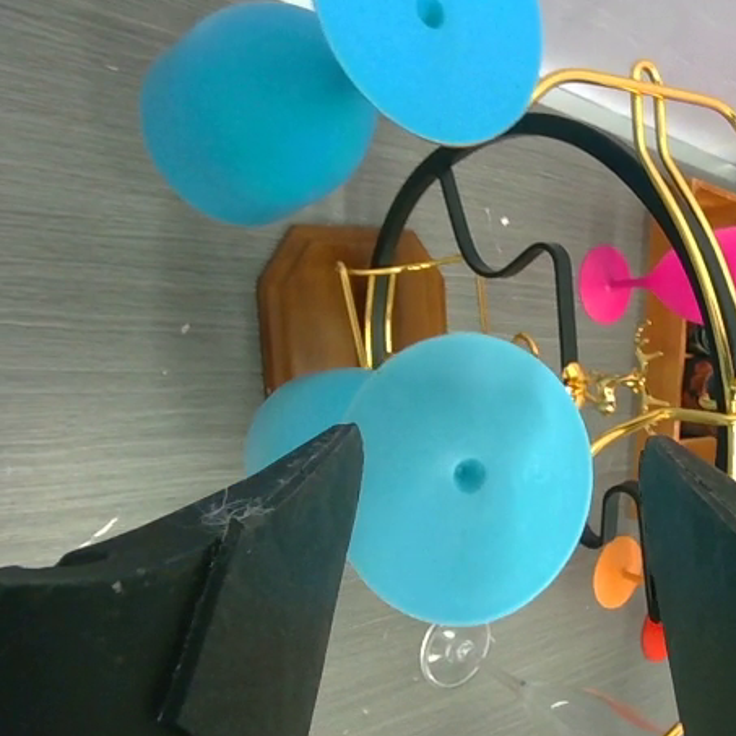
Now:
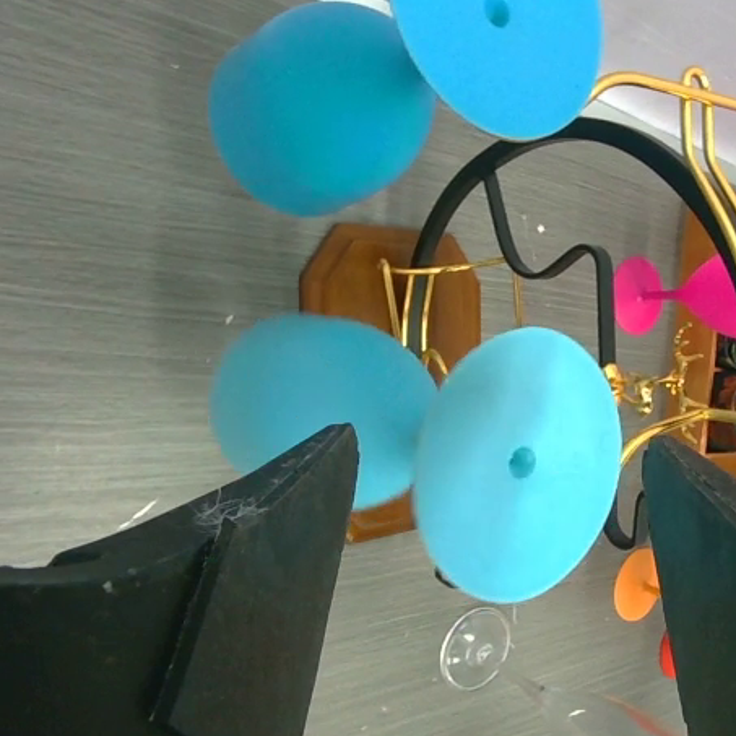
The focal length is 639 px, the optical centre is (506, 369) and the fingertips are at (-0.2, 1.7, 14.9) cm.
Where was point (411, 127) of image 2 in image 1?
[354, 129]
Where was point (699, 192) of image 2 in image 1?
[653, 189]
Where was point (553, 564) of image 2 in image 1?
[525, 577]
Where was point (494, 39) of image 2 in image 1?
[428, 41]
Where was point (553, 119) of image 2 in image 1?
[493, 123]
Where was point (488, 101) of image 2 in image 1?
[423, 106]
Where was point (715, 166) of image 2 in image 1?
[669, 160]
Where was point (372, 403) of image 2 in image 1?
[339, 409]
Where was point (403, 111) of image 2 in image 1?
[344, 113]
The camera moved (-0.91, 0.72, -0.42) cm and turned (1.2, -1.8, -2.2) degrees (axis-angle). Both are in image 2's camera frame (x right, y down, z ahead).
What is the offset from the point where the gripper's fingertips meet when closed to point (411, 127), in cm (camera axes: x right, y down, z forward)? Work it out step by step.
In image 1: (354, 129)
Lens distortion: small
Without the rotation = (354, 129) rotated by (-1.2, 1.8, 2.2) degrees = (385, 141)
Shift in x = 385 - 411 = -26 px
Pixels from centre = 385 - 506 = -121 px
Depth = (focal length * move right - pixels from centre * move ahead) / shift = (639 * (-0.91) - (-121) * (-0.42)) / (-26) = (-581.49 - 50.82) / (-26) = -632.31 / (-26) = 24.3 cm
Right of the camera = (x - centre x) * depth / focal length = (411 - 506) * 24.3 / 639 = -3.6 cm
Down from the camera = (y - centre y) * depth / focal length = (127 - 369) * 24.3 / 639 = -9.2 cm
From the fingertips = (right, down, depth) - fingertips = (-3.6, -9.2, 24.3) - (-0.2, 1.7, 14.9) = (-3.4, -10.9, 9.4) cm
Would the fingertips close on that exact spot? no
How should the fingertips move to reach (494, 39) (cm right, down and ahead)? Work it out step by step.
In image 1: (428, 41)
Lens distortion: small
Without the rotation = (428, 41) rotated by (-1.2, 1.8, 2.2) degrees = (461, 56)
Shift in x = 461 - 494 = -33 px
Pixels from centre = 461 - 506 = -45 px
Depth = (focal length * move right - pixels from centre * move ahead) / shift = (639 * (-0.91) - (-45) * (-0.42)) / (-33) = (-581.49 - 18.9) / (-33) = -600.39 / (-33) = 18.2 cm
Right of the camera = (x - centre x) * depth / focal length = (494 - 506) * 18.2 / 639 = -0.3 cm
Down from the camera = (y - centre y) * depth / focal length = (39 - 369) * 18.2 / 639 = -9.4 cm
From the fingertips = (right, down, depth) - fingertips = (-0.3, -9.4, 18.2) - (-0.2, 1.7, 14.9) = (-0.1, -11.1, 3.3) cm
Would the fingertips close on that exact spot? no
